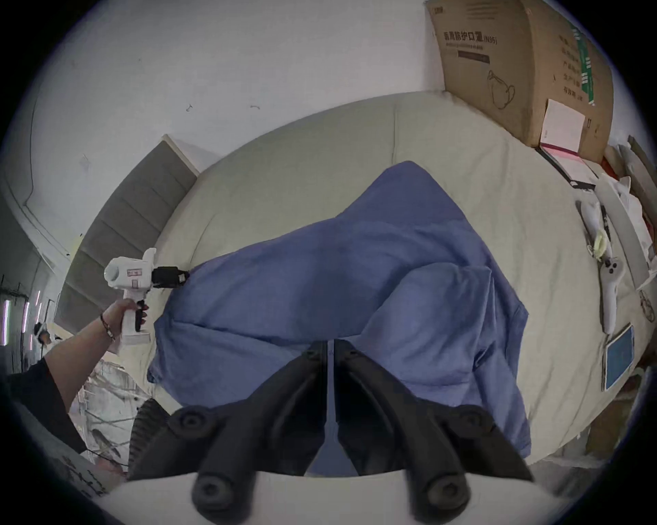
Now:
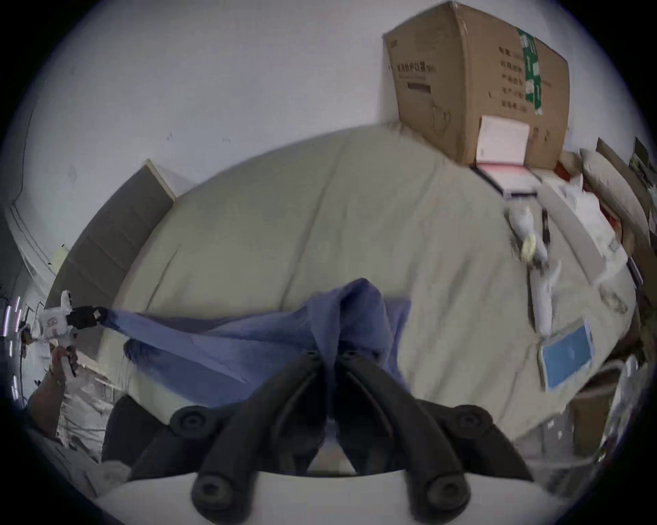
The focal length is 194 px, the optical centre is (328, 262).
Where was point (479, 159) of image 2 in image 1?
[543, 141]
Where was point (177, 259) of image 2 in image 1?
[209, 237]
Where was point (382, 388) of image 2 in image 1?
on the gripper
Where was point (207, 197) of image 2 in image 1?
[238, 167]
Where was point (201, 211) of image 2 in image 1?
[233, 182]
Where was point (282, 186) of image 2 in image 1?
[336, 150]
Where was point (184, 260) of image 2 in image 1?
[218, 238]
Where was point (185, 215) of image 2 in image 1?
[213, 188]
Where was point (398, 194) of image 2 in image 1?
[481, 167]
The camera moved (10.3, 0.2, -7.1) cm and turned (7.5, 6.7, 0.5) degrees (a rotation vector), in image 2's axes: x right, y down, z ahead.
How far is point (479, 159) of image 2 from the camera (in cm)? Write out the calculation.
In image 1: (543, 141)
Lens distortion: too large to triangulate
Depth by eye ≈ 39.5 cm
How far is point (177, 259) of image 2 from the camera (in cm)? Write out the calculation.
In image 1: (209, 237)
Lens distortion: too large to triangulate
Depth by eye ≈ 48.9 cm
